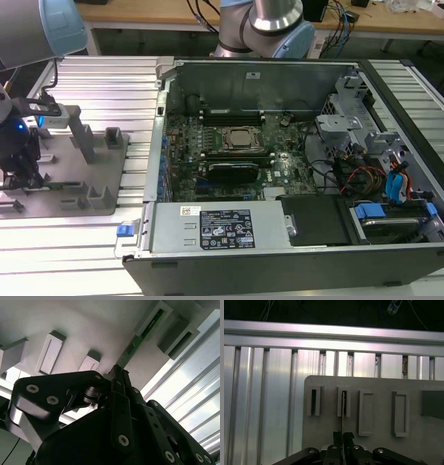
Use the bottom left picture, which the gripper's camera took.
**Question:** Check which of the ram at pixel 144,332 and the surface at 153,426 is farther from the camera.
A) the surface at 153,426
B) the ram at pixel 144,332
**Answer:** B

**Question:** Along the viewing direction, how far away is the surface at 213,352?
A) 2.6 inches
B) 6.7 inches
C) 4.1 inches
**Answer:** B

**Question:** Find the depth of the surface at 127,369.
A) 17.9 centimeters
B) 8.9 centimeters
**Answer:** A

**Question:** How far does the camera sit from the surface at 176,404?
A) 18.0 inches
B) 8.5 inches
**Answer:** B

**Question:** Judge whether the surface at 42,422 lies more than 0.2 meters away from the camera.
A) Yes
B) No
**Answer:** B

